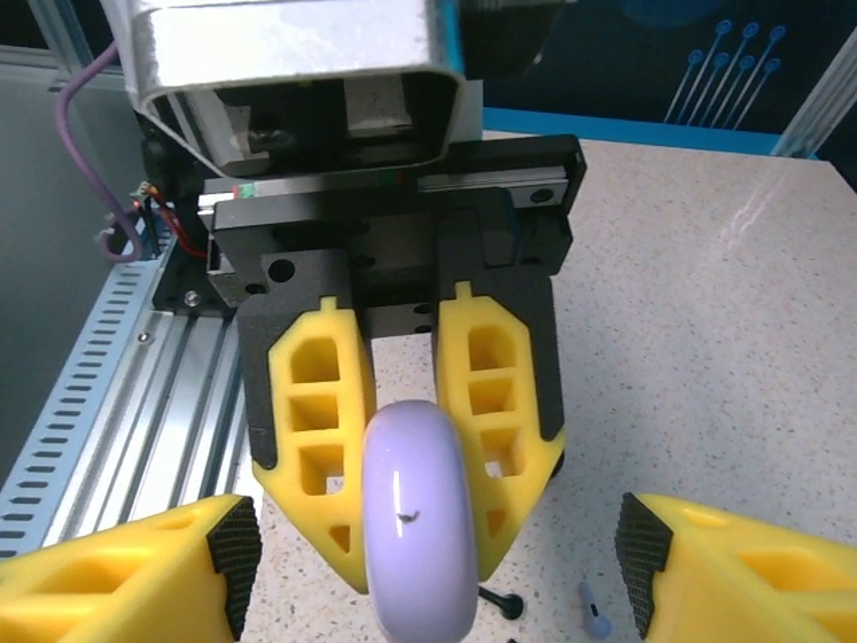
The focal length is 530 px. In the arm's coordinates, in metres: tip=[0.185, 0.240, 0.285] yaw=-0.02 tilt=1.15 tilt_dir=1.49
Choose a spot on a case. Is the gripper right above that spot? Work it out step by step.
Case: at (418, 516)
Where the gripper would land: (438, 521)
Offset right in the image ≈ -0.003 m
Offset up in the image ≈ 0.001 m
Image right, in the arm's axes = (cos(yaw), sin(yaw)) = (cos(-0.02), sin(-0.02)) = (1.000, -0.020)
Image up, in the arm's axes = (-sin(yaw), cos(yaw)) = (0.020, 1.000)
Move = offset right × image right + offset up × image up = -0.003 × (1.000, -0.020) + 0.001 × (0.020, 1.000) = (-0.003, 0.001) m
Target = tip + move = (0.185, 0.240) + (-0.003, 0.001) = (0.182, 0.241) m
Length of the move = √((-0.003)² + 0.001²) = 0.003 m
Lined up (within 0.02 m)? 0.003 < 0.02, so yes
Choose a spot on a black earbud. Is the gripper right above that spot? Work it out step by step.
Black earbud: at (505, 603)
Where the gripper would land: (438, 521)
Offset right in the image ≈ 0.079 m
Offset up in the image ≈ 0.041 m (as if seen from straight overhead; perspective puts the point's pixel below the landing spot)
Image right, in the arm's axes = (cos(yaw), sin(yaw)) = (cos(-0.02), sin(-0.02)) = (1.000, -0.020)
Image up, in the arm's axes = (-sin(yaw), cos(yaw)) = (0.020, 1.000)
Move = offset right × image right + offset up × image up = 0.079 × (1.000, -0.020) + 0.041 × (0.020, 1.000) = (0.080, 0.039) m
Target = tip + move = (0.185, 0.240) + (0.080, 0.039) = (0.265, 0.279) m
Length of the move = √(0.080² + 0.039²) = 0.089 m
Lined up (within 0.02 m)? 0.089 ≥ 0.02, so no
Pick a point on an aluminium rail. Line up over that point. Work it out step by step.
Aluminium rail: at (121, 389)
Where the gripper would land: (438, 521)
Offset right in the image ≈ -0.210 m
Offset up in the image ≈ 0.188 m
Image right, in the arm's axes = (cos(yaw), sin(yaw)) = (cos(-0.02), sin(-0.02)) = (1.000, -0.020)
Image up, in the arm's axes = (-sin(yaw), cos(yaw)) = (0.020, 1.000)
Move = offset right × image right + offset up × image up = -0.210 × (1.000, -0.020) + 0.188 × (0.020, 1.000) = (-0.206, 0.192) m
Target = tip + move = (0.185, 0.240) + (-0.206, 0.192) = (-0.021, 0.432) m
Length of the move = √((-0.206)² + 0.192²) = 0.282 m
Lined up already (within 0.02 m)? 0.282 ≥ 0.02, so no
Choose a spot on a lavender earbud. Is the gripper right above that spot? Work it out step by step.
Lavender earbud: at (593, 611)
Where the gripper would land: (438, 521)
Offset right in the image ≈ 0.134 m
Offset up in the image ≈ 0.036 m (as if seen from straight overhead; perspective puts the point's pixel below the landing spot)
Image right, in the arm's axes = (cos(yaw), sin(yaw)) = (cos(-0.02), sin(-0.02)) = (1.000, -0.020)
Image up, in the arm's axes = (-sin(yaw), cos(yaw)) = (0.020, 1.000)
Move = offset right × image right + offset up × image up = 0.134 × (1.000, -0.020) + 0.036 × (0.020, 1.000) = (0.135, 0.033) m
Target = tip + move = (0.185, 0.240) + (0.135, 0.033) = (0.320, 0.273) m
Length of the move = √(0.135² + 0.033²) = 0.139 m
Lined up (within 0.02 m)? 0.139 ≥ 0.02, so no
